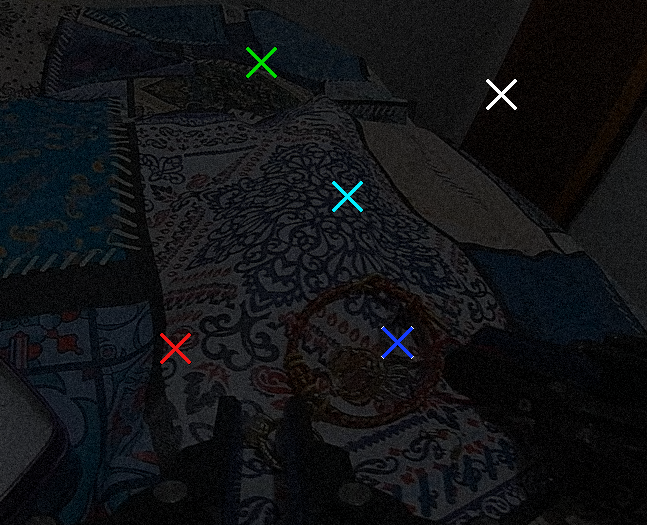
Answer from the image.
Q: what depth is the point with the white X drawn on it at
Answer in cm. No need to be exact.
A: 191 centimeters
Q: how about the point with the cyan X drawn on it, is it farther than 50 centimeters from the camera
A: No
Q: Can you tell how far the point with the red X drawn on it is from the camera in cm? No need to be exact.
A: 13 centimeters
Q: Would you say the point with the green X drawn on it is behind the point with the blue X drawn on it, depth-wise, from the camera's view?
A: Yes
